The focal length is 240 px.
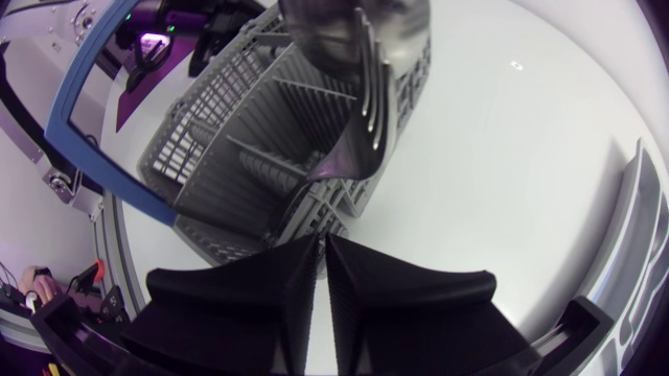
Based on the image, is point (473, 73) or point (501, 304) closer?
point (501, 304)

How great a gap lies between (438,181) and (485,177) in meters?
0.050

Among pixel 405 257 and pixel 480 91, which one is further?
pixel 480 91

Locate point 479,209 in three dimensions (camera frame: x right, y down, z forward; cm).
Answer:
(14.0, 3.0, 18.2)

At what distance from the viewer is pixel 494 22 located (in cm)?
26.9

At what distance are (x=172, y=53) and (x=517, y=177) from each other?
31.07 inches

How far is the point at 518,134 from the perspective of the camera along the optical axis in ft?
0.639

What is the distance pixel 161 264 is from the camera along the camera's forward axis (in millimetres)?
245

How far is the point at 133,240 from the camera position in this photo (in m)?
0.275

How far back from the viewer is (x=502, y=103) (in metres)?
0.214

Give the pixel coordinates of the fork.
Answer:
[366, 116]

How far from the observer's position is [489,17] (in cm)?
27.8

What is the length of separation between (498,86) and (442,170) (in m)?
0.151

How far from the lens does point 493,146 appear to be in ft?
0.653

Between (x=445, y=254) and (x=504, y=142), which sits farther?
(x=504, y=142)

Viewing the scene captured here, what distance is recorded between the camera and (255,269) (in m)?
0.061

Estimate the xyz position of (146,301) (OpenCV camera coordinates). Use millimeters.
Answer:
(-250, 176, 228)

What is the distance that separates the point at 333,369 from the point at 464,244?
0.520ft
